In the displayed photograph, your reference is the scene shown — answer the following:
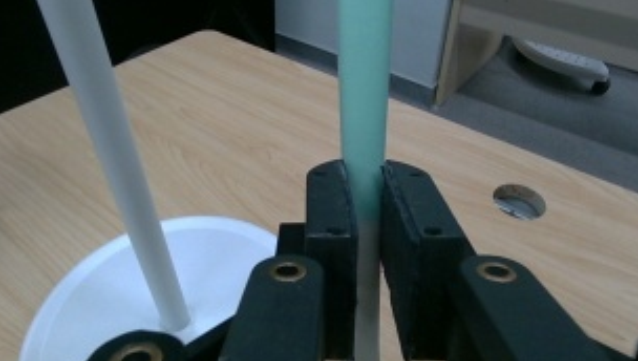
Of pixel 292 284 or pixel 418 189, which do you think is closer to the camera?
pixel 292 284

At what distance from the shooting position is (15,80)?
1417 millimetres

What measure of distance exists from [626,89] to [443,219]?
6.965ft

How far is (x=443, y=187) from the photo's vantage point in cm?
45.5

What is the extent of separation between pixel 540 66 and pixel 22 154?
197.2 cm

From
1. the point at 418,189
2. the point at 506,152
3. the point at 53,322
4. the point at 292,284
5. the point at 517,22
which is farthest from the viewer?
the point at 517,22

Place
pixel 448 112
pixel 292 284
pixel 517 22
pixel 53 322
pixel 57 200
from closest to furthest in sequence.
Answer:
pixel 292 284 → pixel 53 322 → pixel 57 200 → pixel 517 22 → pixel 448 112

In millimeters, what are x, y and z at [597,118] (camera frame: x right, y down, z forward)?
(1012, -226, 1634)

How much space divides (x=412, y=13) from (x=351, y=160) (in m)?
1.560

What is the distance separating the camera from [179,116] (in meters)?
0.554

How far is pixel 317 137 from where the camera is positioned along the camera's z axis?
1.704ft

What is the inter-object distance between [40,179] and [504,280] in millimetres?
506

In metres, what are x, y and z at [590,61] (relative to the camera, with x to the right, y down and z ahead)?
(1.011, -0.442, 1.664)

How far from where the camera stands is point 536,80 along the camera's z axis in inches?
72.00

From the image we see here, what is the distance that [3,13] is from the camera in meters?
1.310

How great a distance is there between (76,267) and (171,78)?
327 millimetres

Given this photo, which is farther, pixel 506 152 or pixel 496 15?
pixel 496 15

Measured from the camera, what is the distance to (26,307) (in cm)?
35.2

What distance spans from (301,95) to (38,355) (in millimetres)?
398

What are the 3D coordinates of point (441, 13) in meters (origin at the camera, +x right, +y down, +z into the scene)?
(0.399, -0.543, 1.462)

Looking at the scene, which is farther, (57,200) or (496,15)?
(496,15)

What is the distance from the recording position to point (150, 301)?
0.347 metres

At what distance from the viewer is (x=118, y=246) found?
38.6 centimetres
